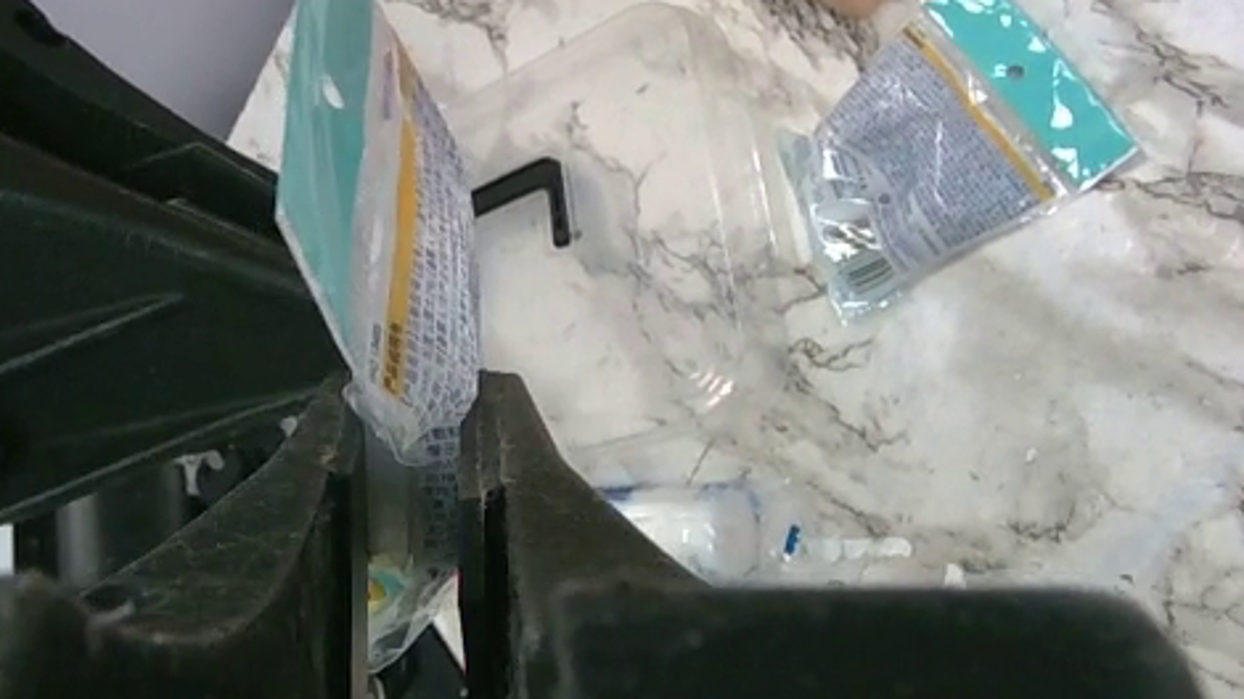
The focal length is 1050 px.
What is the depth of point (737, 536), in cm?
33.9
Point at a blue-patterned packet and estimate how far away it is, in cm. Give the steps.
Pixel: (964, 131)
Endpoints: (810, 238), (1060, 51)
Size in pixels = √((1060 - 810)² + (238 - 51)²) = 312 px
Physical size ≈ 9.2 cm
Depth = focal length · physical size / size in pixels = 1050 · 9.2 / 312 = 31.0 cm
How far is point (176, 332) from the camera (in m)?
0.157
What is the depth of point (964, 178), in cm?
31.7
